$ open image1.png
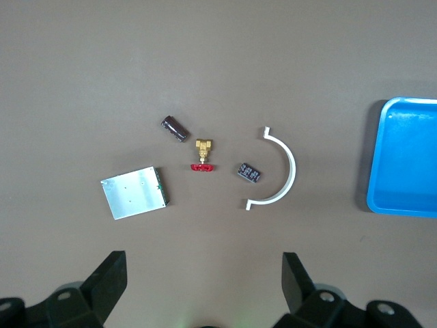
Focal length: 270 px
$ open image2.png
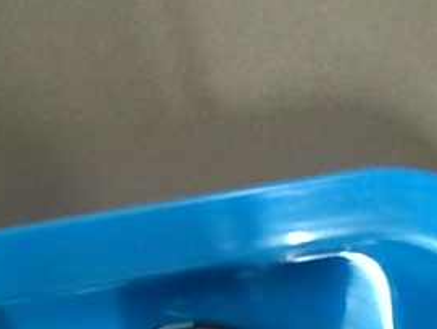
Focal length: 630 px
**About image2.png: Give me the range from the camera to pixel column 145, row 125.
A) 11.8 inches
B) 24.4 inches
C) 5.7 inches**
C) 5.7 inches

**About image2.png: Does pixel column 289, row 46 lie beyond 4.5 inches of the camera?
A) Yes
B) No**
A) Yes

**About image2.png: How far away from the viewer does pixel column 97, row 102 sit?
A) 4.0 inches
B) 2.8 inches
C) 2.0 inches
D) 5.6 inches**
D) 5.6 inches

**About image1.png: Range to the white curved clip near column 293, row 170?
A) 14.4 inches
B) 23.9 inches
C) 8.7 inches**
B) 23.9 inches

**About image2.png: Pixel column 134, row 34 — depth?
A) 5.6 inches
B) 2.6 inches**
A) 5.6 inches

